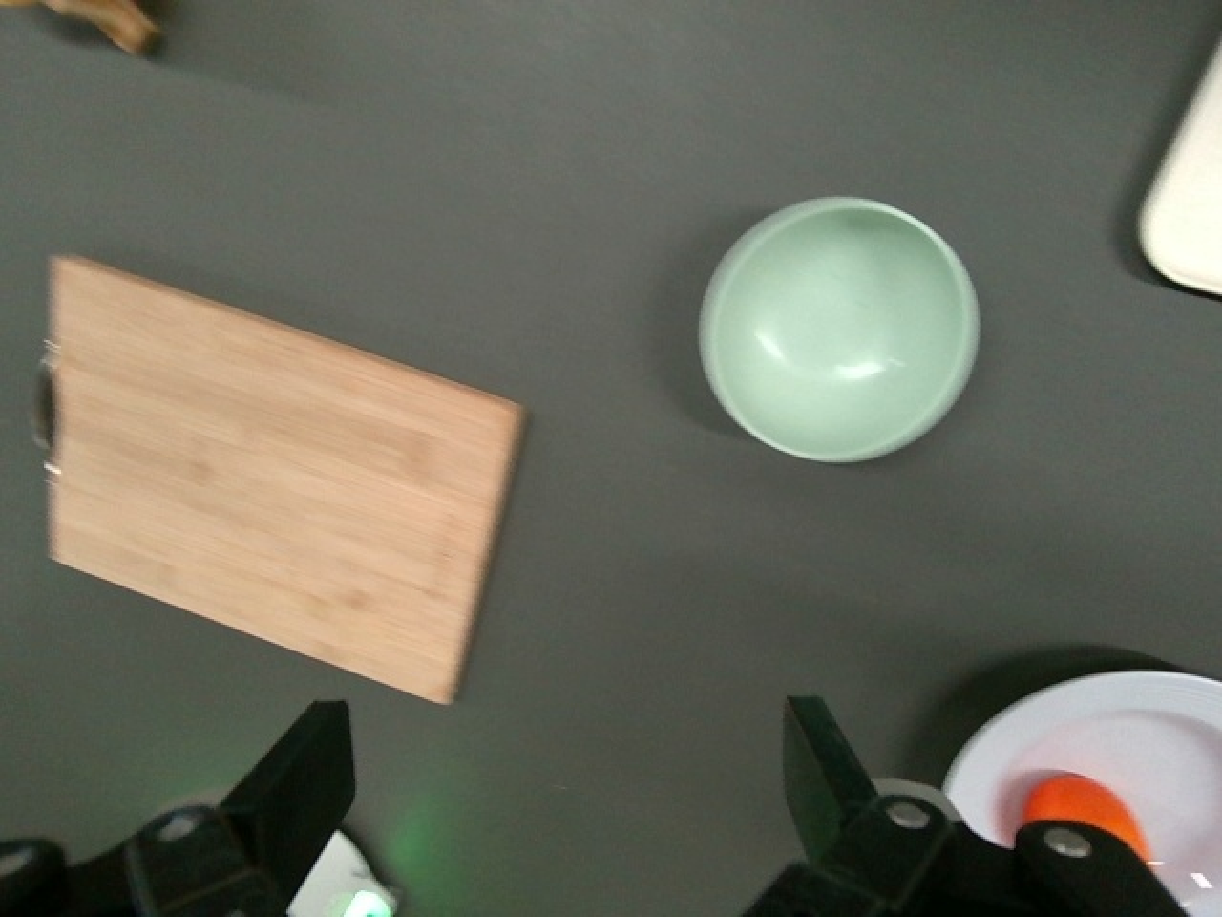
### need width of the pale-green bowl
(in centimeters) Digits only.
13.9

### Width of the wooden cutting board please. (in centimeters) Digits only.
33.5

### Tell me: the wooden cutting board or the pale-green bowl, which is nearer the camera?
pale-green bowl

